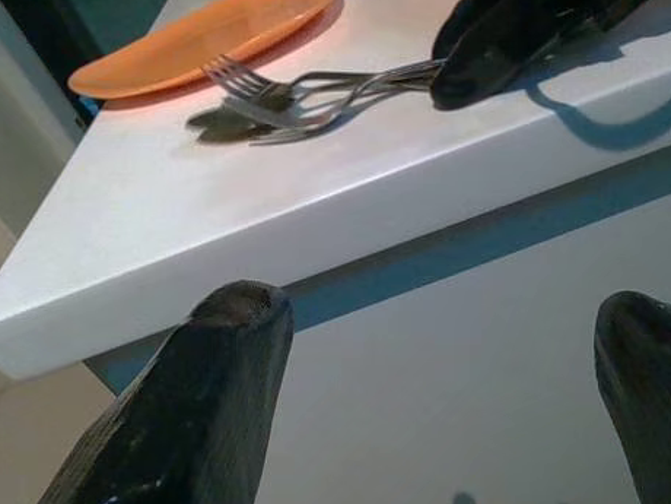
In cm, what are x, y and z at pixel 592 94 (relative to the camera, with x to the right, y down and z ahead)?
(10.0, -6.1, 22.3)

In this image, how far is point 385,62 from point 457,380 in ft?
0.597

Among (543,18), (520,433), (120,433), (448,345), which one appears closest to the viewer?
(120,433)

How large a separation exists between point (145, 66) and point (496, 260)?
379 mm

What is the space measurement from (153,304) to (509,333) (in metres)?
0.176

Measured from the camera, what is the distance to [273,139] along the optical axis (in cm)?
30.5

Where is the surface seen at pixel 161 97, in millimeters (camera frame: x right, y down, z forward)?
(-124, -110, 439)

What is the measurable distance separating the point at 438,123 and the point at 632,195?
0.307 ft

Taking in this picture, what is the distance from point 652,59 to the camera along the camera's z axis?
8.89 inches

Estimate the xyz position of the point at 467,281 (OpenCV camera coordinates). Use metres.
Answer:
(0.063, 0.014, 0.280)

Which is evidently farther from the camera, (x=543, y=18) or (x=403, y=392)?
(x=403, y=392)

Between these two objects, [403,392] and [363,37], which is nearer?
[403,392]

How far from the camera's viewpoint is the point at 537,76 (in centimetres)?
25.1

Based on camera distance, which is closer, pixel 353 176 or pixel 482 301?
pixel 353 176

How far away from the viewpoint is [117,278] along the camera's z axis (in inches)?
10.17

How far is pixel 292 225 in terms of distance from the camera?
24.7 centimetres

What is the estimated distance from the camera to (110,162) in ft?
1.225

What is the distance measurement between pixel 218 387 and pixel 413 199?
182mm

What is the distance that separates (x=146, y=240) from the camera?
0.894 feet

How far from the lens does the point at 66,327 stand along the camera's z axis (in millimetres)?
267

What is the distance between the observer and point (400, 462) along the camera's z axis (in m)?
0.369

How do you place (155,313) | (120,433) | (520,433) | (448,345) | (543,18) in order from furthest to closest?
1. (520,433)
2. (448,345)
3. (155,313)
4. (543,18)
5. (120,433)
